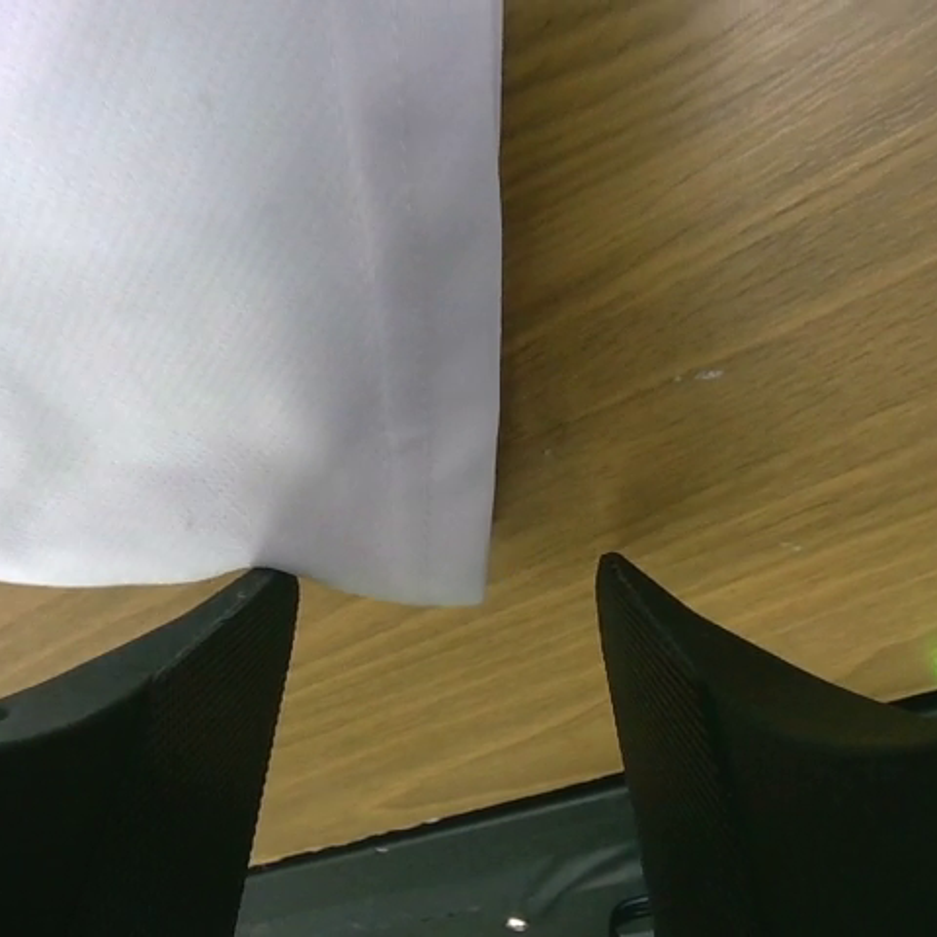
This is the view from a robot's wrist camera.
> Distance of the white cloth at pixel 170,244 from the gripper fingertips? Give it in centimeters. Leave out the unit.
7.6
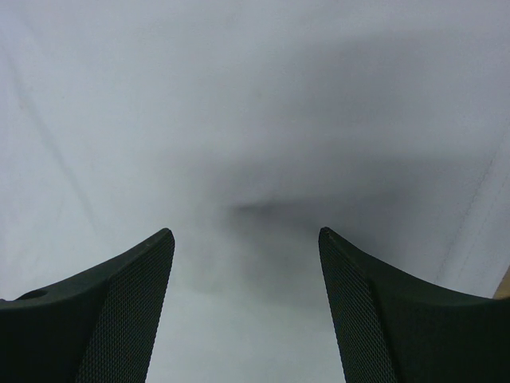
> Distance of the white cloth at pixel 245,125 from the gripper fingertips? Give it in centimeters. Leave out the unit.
5.3
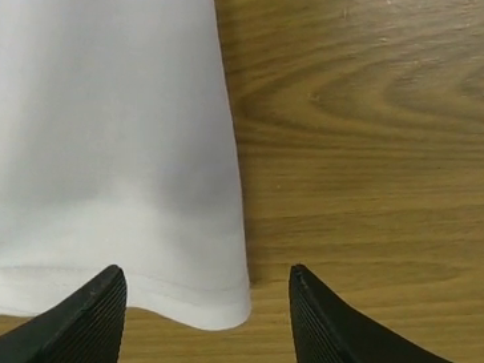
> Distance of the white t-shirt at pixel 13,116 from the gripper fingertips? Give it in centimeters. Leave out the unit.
7.0
